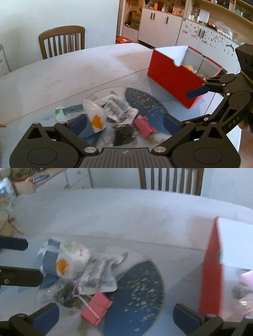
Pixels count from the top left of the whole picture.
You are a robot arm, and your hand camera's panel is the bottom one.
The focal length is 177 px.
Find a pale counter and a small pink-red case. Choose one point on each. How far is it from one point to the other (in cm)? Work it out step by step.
Pale counter: pixel (120, 212), depth ~ 50.9 cm
Small pink-red case: pixel (96, 307), depth ~ 27.8 cm
Difference in the image plane ~ 22.6 cm
Depth difference = 50.9 - 27.8 = 23.1 cm
Straight-line distance = sqrt(difference in the image plane**2 + depth difference**2) = sqrt(22.6**2 + 23.1**2) = 32.3 cm
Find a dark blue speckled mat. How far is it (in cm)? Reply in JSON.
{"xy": [137, 303], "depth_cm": 29.5}
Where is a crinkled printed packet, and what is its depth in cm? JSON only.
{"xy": [100, 275], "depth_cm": 32.8}
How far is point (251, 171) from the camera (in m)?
0.821
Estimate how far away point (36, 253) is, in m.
0.427
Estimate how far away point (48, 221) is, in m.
0.538
